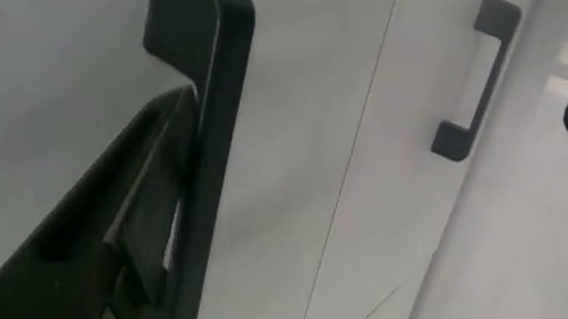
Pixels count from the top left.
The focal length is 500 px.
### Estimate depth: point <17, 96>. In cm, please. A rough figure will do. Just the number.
11

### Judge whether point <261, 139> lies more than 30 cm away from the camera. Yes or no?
No.

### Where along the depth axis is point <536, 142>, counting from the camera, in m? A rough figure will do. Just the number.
0.48

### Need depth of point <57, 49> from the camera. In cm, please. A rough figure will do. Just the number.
11

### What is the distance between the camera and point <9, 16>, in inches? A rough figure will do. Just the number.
4

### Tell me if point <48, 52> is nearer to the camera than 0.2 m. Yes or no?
Yes.

